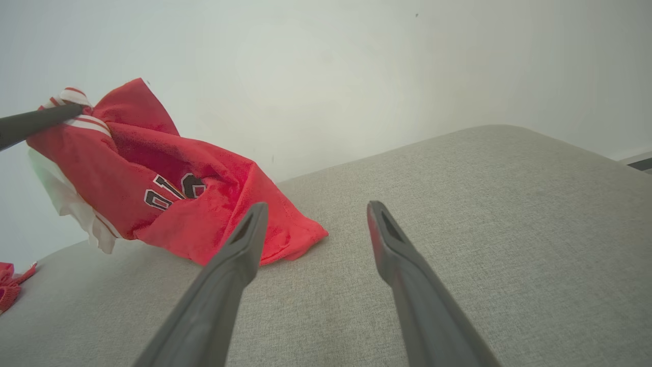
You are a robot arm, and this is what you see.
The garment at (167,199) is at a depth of 27.9 cm.
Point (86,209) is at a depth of 25.9 cm.
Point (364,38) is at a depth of 50.5 cm.
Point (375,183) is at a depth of 35.2 cm.
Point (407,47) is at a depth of 51.3 cm.
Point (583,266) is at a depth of 17.6 cm.
